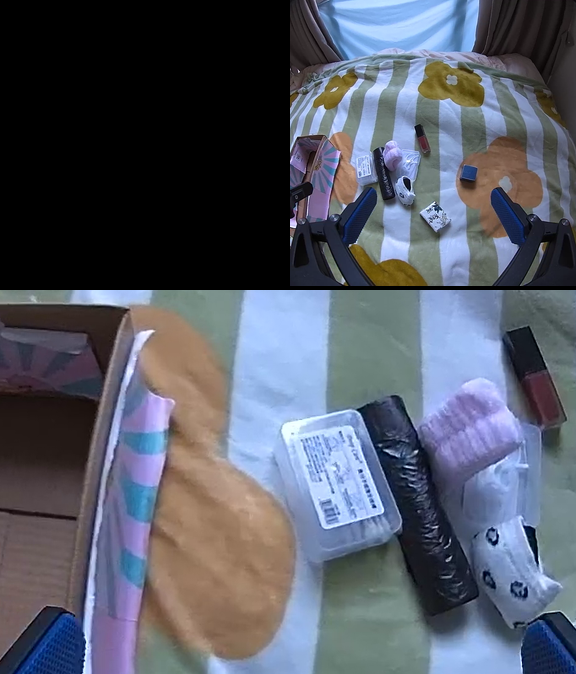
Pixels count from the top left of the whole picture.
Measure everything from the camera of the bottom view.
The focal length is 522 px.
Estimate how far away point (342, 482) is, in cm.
32.0
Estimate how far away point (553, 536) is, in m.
0.358
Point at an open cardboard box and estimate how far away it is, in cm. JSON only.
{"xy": [0, 533], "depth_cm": 30.0}
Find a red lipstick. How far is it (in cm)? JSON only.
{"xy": [533, 377], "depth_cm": 37.1}
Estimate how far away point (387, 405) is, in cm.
34.9
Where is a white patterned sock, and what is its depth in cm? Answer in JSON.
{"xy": [513, 571], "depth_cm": 30.8}
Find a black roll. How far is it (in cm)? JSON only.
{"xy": [420, 504], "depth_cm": 33.3}
